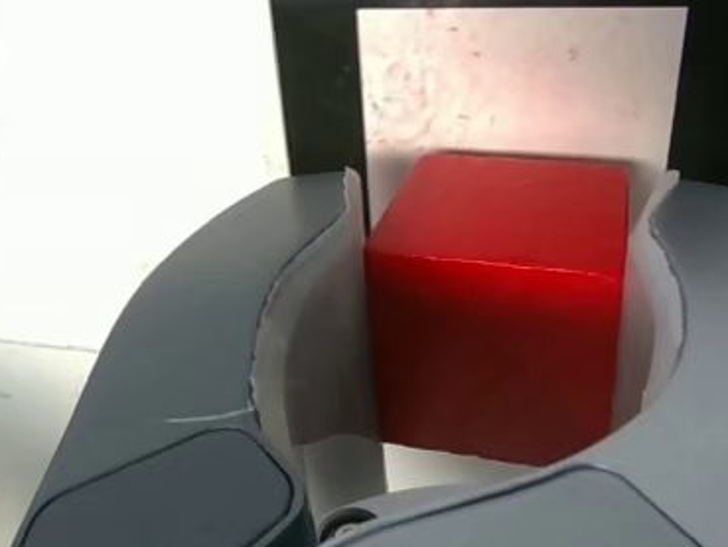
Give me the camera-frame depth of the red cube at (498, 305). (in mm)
123 millimeters
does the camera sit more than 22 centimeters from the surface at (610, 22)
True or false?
false
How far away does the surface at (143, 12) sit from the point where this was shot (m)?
0.161 meters
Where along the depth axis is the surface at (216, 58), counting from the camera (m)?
0.163 meters
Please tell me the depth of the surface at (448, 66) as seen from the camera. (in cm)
15.2 centimeters
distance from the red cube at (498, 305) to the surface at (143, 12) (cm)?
9.8 centimeters
